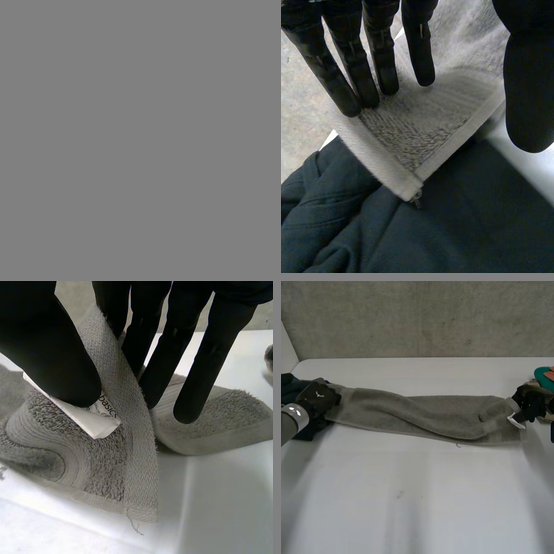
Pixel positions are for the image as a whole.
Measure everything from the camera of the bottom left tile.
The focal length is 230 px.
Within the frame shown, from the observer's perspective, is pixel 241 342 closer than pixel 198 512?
No

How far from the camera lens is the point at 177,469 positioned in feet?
0.71

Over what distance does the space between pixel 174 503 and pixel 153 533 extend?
0.099 ft

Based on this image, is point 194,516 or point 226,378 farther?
point 226,378

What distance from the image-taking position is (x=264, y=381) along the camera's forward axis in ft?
1.07

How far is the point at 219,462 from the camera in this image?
0.22 metres

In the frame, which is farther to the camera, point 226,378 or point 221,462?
point 226,378

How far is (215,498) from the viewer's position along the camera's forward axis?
192mm

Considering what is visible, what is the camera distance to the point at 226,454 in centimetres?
22.6

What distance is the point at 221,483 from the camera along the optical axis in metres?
0.20

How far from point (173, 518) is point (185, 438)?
0.273 feet

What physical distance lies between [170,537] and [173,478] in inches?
2.04

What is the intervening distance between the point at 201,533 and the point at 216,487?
0.04m

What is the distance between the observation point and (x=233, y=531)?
0.17 metres

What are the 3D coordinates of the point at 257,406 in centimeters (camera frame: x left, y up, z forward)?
(-13.1, 1.1, 25.4)

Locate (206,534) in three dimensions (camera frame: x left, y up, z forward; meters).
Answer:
(-0.052, -0.088, 0.172)

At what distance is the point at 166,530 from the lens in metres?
0.17
